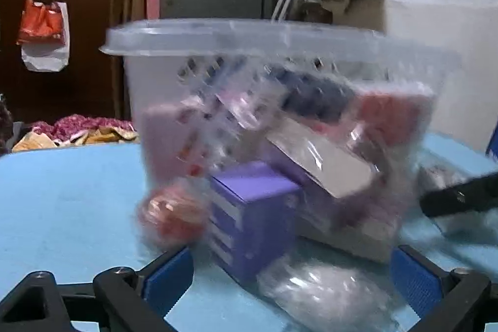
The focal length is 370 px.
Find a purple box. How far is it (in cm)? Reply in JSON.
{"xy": [252, 212], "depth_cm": 18.1}
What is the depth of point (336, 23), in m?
1.513
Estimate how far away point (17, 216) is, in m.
0.224
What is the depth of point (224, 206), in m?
0.189
